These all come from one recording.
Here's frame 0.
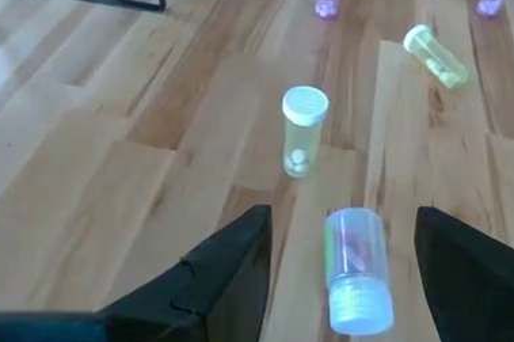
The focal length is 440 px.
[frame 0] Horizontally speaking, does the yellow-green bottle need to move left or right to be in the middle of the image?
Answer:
left
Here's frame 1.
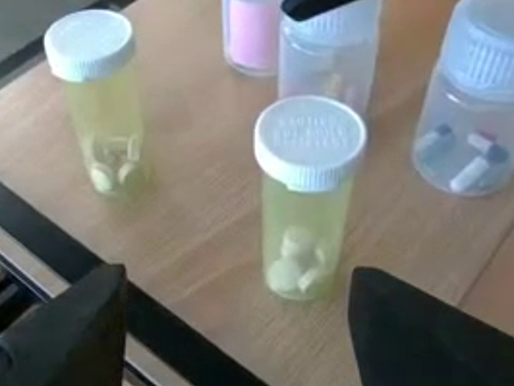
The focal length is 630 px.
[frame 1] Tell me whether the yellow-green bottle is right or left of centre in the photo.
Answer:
left
